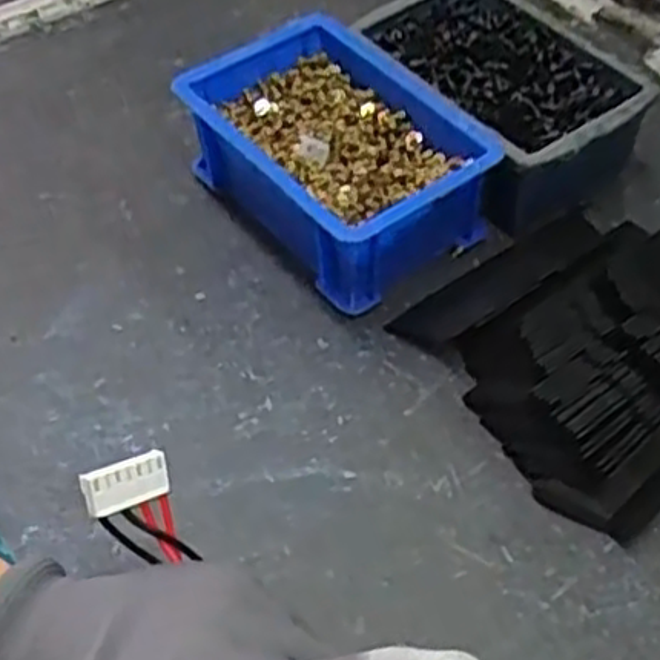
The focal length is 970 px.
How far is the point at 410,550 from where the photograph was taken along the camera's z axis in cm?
38.6

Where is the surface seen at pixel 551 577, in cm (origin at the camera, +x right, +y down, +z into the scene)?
(8.9, 9.9, 37.5)

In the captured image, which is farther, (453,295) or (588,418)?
(453,295)

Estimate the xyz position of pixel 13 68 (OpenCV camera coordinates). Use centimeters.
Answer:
(-18.0, -14.7, 58.0)

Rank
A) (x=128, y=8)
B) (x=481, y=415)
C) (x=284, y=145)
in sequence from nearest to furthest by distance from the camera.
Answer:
(x=481, y=415), (x=284, y=145), (x=128, y=8)

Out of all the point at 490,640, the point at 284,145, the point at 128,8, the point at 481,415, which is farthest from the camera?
the point at 128,8

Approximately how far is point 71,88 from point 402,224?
23.3 cm

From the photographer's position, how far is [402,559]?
383 mm

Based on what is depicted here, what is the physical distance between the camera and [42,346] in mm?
450

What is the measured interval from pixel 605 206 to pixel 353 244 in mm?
159

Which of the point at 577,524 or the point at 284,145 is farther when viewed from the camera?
the point at 284,145

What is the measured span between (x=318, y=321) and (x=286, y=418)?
5.5cm

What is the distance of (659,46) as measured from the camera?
60.9 centimetres

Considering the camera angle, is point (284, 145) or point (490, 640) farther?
point (284, 145)

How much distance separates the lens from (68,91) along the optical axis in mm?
565

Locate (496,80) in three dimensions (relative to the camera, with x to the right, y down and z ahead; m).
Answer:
(0.086, -0.126, 0.510)

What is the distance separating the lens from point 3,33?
60.0 cm

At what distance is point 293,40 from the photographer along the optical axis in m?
0.516

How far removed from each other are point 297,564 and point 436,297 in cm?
15.1

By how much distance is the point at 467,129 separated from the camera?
472mm

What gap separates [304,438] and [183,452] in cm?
5.2

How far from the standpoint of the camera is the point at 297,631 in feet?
0.945

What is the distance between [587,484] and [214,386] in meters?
0.169
